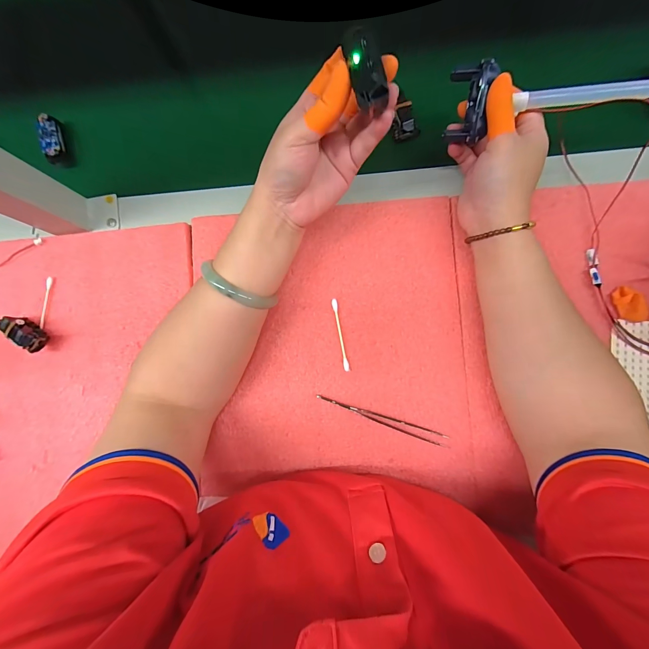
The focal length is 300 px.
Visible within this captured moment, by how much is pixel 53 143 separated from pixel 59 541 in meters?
0.384

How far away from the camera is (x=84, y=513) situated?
0.168m

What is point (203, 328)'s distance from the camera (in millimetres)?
249

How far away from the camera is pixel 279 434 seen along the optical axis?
0.299 m

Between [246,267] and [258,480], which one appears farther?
[258,480]

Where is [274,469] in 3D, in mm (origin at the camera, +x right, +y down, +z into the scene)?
(-50, 145, 296)

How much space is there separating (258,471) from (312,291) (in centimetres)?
19.0

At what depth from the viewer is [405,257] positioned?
0.300 meters

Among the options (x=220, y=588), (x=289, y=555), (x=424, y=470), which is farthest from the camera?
(x=424, y=470)

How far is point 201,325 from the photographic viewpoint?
0.817 ft

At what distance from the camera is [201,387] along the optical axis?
9.70 inches

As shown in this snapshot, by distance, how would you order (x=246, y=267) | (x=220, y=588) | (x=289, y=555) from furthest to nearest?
1. (x=246, y=267)
2. (x=289, y=555)
3. (x=220, y=588)

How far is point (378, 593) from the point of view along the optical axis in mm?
181

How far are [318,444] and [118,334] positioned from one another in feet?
0.769

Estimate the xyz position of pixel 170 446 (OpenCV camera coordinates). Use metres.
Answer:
(-0.117, 0.093, 0.225)

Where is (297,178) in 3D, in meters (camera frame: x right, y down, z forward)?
(-0.020, -0.109, 0.220)

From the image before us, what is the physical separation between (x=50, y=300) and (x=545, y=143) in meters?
0.490

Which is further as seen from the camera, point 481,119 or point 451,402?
point 451,402

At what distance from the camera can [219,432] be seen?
0.303 m

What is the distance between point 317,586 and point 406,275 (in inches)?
10.06

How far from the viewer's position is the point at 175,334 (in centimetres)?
24.5

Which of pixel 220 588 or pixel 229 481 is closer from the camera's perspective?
pixel 220 588

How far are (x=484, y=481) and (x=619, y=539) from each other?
11.7cm
